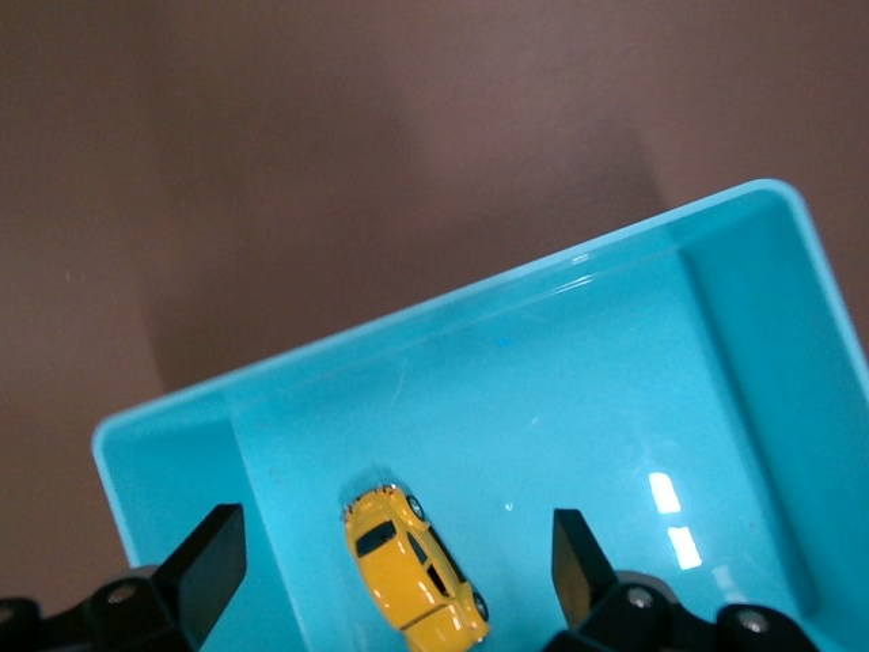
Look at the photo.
**how much up/down does the arm need to go, in the end effector's frame, to face the yellow beetle car at pixel (421,591) straight on
Give it in centimeters. Answer in JSON. Count up as positive.**
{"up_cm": -9.8}

**how much up/down does the arm need to go, in the end effector's frame, to face the turquoise bin at pixel (661,379) straight on
Give it in centimeters. Answer in JSON. Use signs: + is up.**
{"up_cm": 1.3}

**what's the forward distance to the yellow beetle car at pixel (421,591) from the fingertips along the tool axis
Give it in centimeters. Answer in JSON.**
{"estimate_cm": 11.2}

**In which lateral direction, left or right, does the turquoise bin at pixel (661,379) sit relative to the gripper? Answer in JSON.**
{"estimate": "right"}

**How far forward until the jaws are level with the turquoise bin at pixel (661,379)? Give it in centimeters. Answer in JSON.**
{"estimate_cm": 14.1}

**Which direction and how far sideways to align the fingertips with the yellow beetle car at pixel (421,591)? Give it in centimeters. Answer in JSON. Count right as positive.**
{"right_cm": 0.3}

